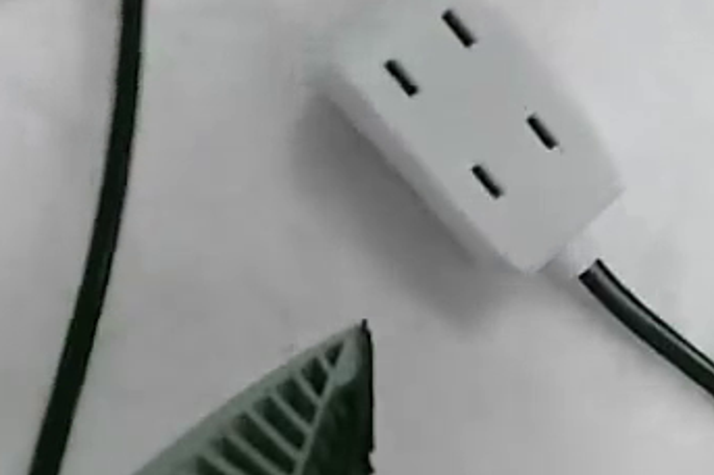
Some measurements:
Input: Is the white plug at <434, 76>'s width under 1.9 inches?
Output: yes
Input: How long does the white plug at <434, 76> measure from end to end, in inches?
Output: 2
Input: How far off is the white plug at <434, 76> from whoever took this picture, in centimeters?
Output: 16
